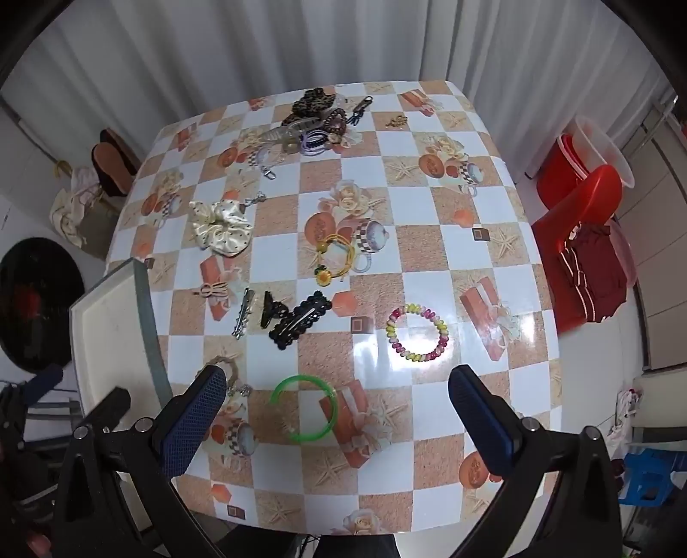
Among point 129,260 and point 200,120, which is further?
point 200,120

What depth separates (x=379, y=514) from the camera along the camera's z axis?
0.231 metres

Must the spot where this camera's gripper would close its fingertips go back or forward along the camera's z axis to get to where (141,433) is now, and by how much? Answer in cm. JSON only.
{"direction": "back", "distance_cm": 7.0}

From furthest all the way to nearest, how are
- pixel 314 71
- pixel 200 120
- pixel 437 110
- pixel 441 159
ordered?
pixel 314 71, pixel 200 120, pixel 437 110, pixel 441 159

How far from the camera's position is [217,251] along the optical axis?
35.0 centimetres

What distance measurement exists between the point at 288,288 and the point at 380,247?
12.6cm

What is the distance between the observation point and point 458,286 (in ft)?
0.997

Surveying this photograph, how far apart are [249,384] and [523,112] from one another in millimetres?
1100

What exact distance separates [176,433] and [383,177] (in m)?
0.385

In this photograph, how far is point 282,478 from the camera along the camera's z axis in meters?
0.255

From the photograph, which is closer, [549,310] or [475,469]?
[475,469]

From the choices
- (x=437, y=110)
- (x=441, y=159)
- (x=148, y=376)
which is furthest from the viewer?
(x=437, y=110)

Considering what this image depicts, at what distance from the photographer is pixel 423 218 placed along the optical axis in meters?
0.335

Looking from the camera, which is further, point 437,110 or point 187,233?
point 437,110

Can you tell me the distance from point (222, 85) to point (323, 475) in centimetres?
93.3

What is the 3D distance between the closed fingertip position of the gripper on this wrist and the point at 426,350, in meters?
0.190

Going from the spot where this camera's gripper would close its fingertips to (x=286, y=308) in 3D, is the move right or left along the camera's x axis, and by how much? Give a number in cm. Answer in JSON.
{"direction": "left", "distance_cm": 6.1}

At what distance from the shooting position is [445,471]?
9.48 inches

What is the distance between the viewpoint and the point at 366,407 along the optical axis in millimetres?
275

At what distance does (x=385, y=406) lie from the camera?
27.3cm

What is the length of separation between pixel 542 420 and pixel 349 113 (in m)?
0.587

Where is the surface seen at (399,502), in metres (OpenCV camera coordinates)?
(0.074, 0.248, 0.234)

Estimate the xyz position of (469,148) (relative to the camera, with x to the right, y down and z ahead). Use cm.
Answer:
(22.7, -24.7, 36.2)

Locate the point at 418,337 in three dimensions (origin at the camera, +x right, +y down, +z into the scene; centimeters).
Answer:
(9.5, 5.1, 29.2)

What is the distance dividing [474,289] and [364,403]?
19.4 cm

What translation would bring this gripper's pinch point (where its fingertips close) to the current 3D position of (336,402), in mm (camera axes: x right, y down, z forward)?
(-1, 86, 150)

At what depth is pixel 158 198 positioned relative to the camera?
1.300 ft
